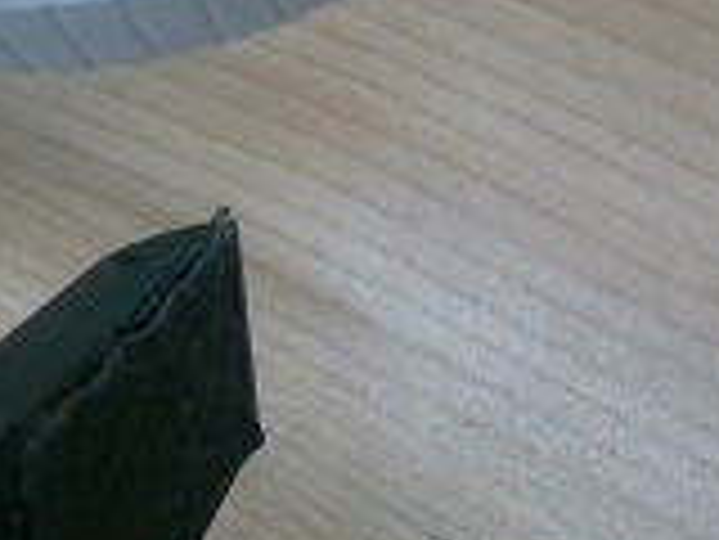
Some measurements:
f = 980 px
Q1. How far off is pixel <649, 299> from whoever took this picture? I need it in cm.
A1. 12.7 centimetres

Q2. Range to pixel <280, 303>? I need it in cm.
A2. 13.9 centimetres

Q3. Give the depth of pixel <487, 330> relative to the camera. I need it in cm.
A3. 13.1 centimetres

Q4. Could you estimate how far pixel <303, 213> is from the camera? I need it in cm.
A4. 14.3 centimetres

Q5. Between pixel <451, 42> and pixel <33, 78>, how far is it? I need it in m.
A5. 0.064 metres

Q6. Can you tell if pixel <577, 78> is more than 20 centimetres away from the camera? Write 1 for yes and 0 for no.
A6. 0

